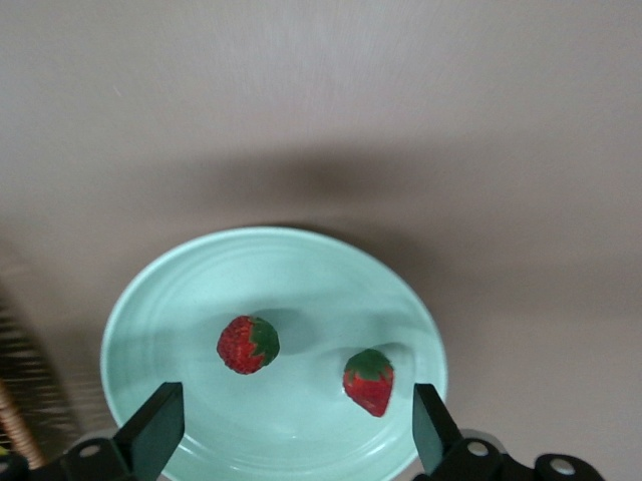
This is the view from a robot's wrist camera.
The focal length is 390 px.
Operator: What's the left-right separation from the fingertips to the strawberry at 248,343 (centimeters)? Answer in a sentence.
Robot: Laterally, the strawberry at 248,343 lies away from the gripper tips by 3.0 cm left.
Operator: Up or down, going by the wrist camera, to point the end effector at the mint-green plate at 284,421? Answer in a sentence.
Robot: In the camera picture, the jaws need to travel toward the mint-green plate by going down.
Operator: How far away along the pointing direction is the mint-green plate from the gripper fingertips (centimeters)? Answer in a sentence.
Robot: The remaining forward travel before the fingers are even with the mint-green plate is 8.7 cm.
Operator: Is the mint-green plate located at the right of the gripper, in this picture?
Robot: no
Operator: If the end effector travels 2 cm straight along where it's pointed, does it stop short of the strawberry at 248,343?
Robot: yes
